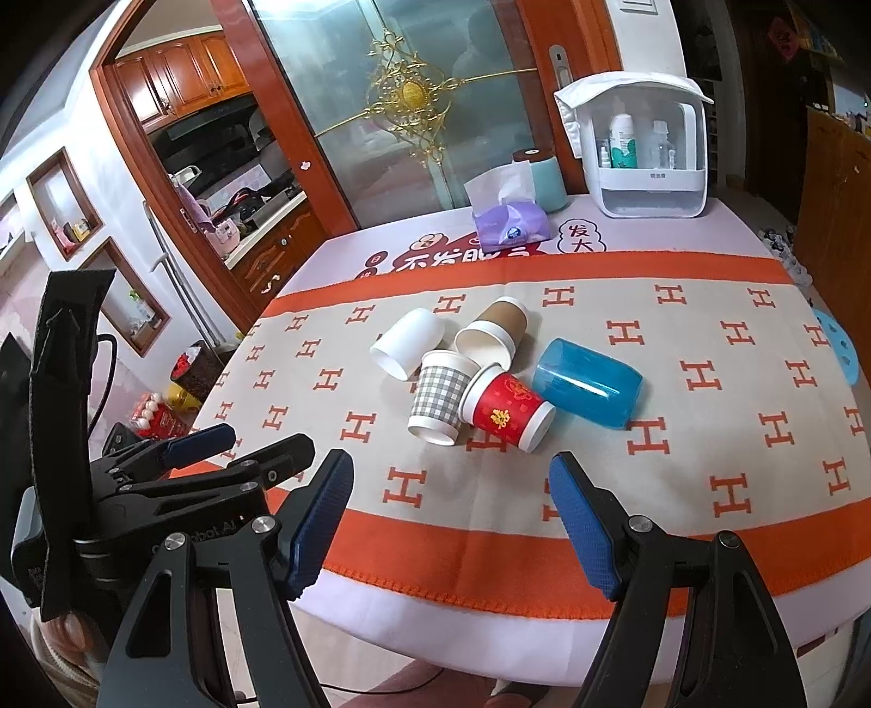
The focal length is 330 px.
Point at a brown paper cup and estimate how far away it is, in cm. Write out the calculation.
Position in the image: (491, 340)
Endpoints: (473, 321), (520, 342)
Size in pixels = √((520 - 473)² + (342 - 321)²) = 51 px
True size ≈ 6.2 cm
Distance = focal length × true size / size in pixels = 330 × 6.2 / 51 = 40.1 cm
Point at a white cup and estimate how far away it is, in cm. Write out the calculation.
Position in the image: (418, 333)
Endpoints: (384, 370), (431, 312)
Size in pixels = √((431 - 384)² + (370 - 312)²) = 75 px
True size ≈ 10.6 cm
Distance = focal length × true size / size in pixels = 330 × 10.6 / 75 = 46.6 cm
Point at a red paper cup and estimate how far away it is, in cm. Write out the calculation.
Position in the image: (497, 404)
Endpoints: (493, 434), (521, 382)
Size in pixels = √((521 - 493)² + (434 - 382)²) = 59 px
True size ≈ 5.9 cm
Distance = focal length × true size / size in pixels = 330 × 5.9 / 59 = 33.0 cm
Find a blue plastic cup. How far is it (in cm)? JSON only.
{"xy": [578, 379], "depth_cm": 31.6}
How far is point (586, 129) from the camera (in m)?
0.47
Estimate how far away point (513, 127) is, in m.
0.66
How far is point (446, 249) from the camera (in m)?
0.68
